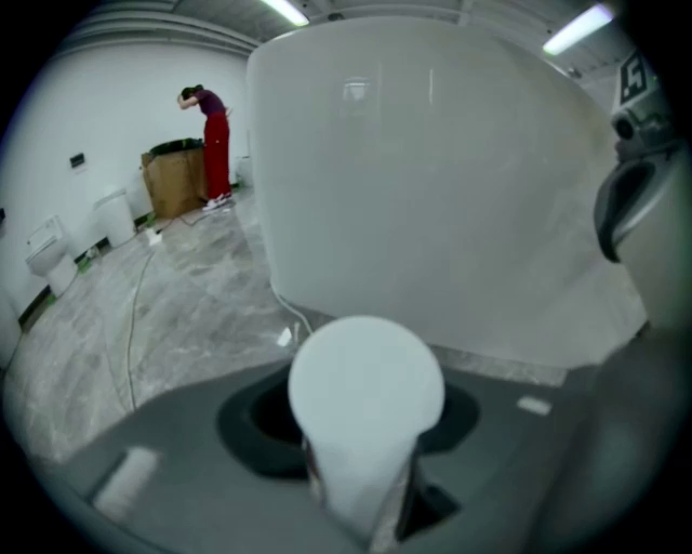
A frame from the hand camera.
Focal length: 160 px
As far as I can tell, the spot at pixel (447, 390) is 2.5 in from the camera.
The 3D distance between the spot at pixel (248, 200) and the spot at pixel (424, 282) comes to 72.1 in.
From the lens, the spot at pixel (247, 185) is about 88.6 in away.
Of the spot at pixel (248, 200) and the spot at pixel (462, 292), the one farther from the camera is the spot at pixel (248, 200).
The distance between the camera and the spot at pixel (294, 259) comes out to 13.4 in.
